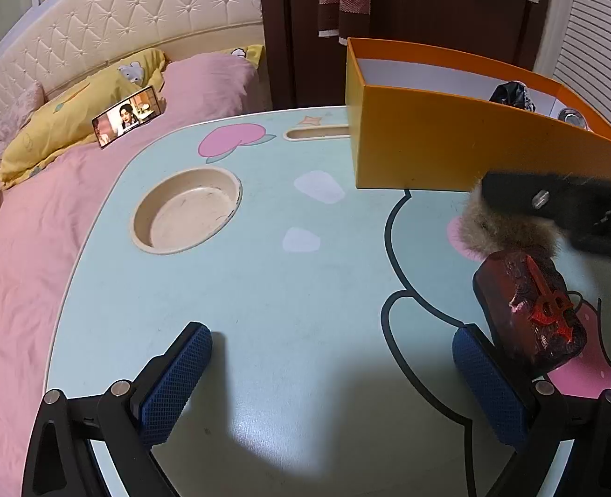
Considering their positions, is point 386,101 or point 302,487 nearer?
point 302,487

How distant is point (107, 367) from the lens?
0.351 ft

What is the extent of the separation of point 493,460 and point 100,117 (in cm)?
72.0

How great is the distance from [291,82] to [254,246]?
2.424ft

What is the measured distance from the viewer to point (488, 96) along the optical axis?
211 mm

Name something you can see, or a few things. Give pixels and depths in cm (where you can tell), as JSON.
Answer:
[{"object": "pale green cartoon-print bench", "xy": [286, 287], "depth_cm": 13.1}, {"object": "lit phone", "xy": [124, 116], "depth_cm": 45.8}, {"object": "round recessed cup well", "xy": [188, 211], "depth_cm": 18.4}, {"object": "pink-covered bed", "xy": [30, 235]}, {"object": "yellow pillow", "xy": [72, 119]}]

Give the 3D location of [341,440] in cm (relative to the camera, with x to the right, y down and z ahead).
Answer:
(1.2, 7.0, 8.7)

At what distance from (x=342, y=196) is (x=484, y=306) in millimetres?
100

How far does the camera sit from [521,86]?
152 mm

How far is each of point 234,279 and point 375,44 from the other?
21.4cm

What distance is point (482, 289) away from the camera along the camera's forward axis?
4.35 inches

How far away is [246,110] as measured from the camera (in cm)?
55.7

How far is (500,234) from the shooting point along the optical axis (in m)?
0.12

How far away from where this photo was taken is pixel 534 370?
74mm

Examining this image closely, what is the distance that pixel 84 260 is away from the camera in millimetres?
150

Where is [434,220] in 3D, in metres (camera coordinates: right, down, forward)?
(0.073, -0.016, 0.151)

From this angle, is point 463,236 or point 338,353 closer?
point 338,353

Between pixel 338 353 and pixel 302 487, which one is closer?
pixel 302 487
